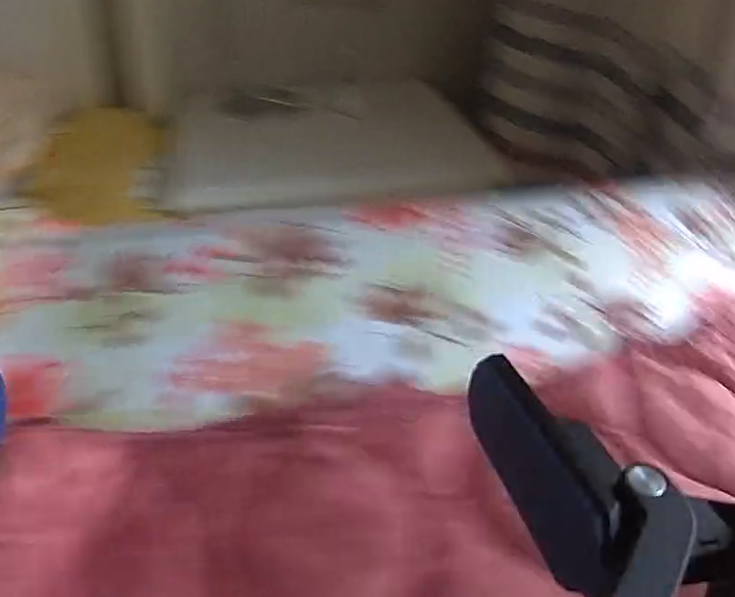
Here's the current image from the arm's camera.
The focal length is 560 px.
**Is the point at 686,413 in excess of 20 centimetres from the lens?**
yes

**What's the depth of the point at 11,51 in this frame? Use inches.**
approx. 32 inches

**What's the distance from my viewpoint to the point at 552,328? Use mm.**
approx. 378 millimetres

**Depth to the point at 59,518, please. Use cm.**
approx. 18 centimetres

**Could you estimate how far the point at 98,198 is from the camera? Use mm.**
approx. 735 millimetres

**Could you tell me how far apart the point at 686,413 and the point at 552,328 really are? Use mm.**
approx. 128 millimetres

